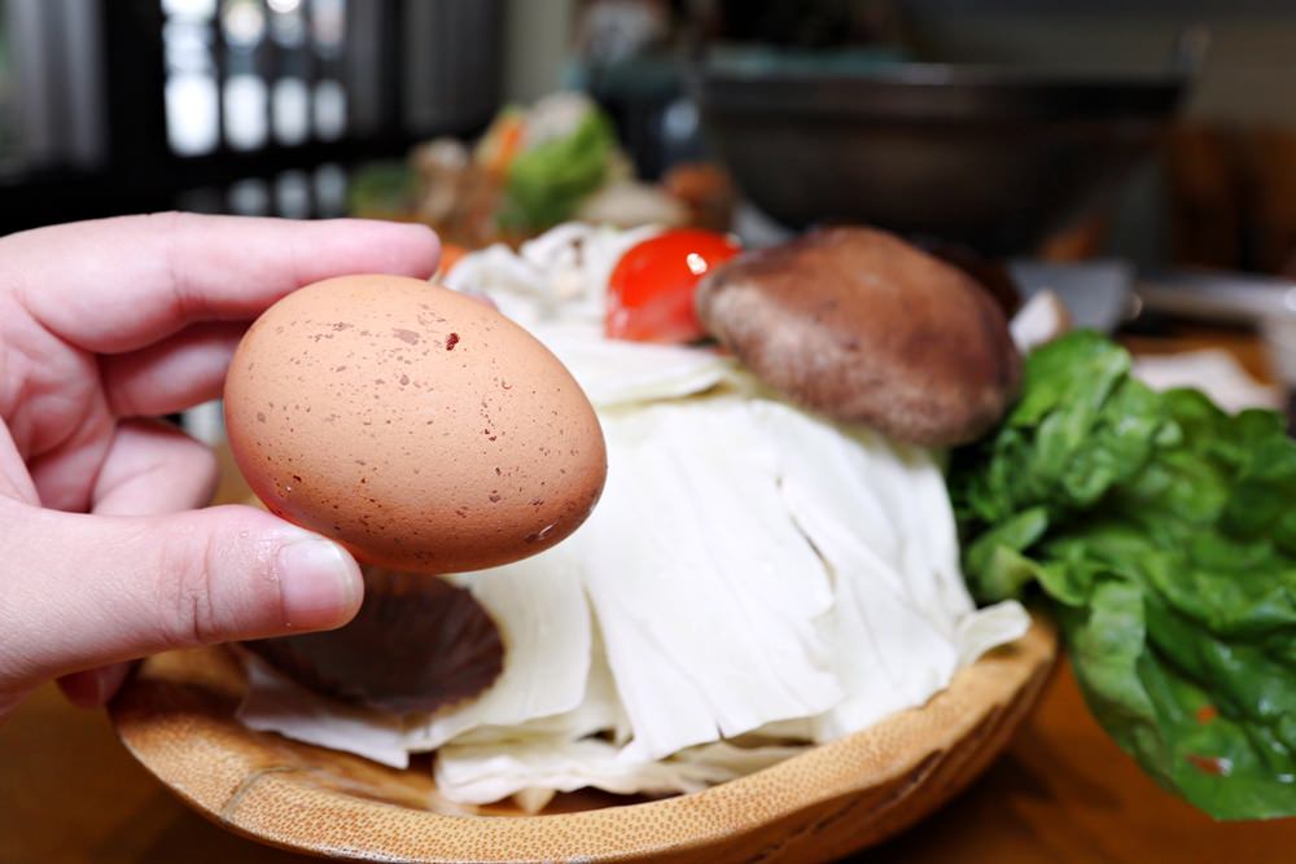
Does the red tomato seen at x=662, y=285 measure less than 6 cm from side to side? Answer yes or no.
yes

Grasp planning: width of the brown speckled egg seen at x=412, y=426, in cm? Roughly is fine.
Roughly 5 cm.

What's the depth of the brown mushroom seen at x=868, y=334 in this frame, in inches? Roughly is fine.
About 14 in.

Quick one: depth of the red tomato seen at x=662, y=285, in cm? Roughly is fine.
Somewhere near 38 cm.

